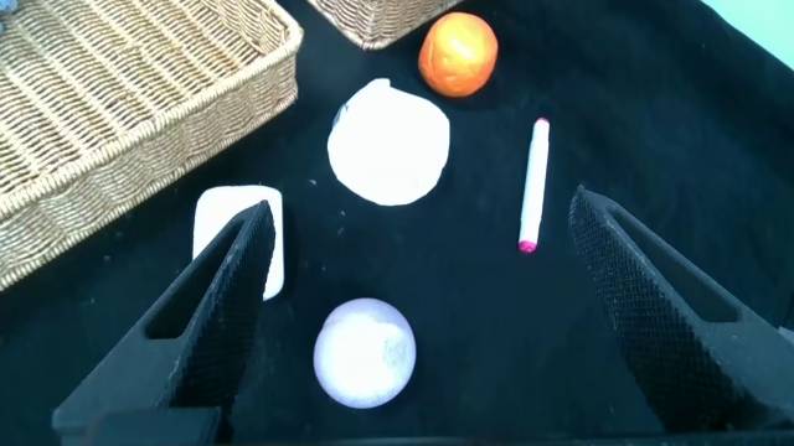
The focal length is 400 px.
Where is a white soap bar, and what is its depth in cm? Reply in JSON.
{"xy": [390, 134], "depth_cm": 33.5}
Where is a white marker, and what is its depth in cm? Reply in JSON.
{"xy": [539, 146], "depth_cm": 39.8}
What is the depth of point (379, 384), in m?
0.241
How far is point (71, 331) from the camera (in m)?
0.252
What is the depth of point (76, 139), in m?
0.298
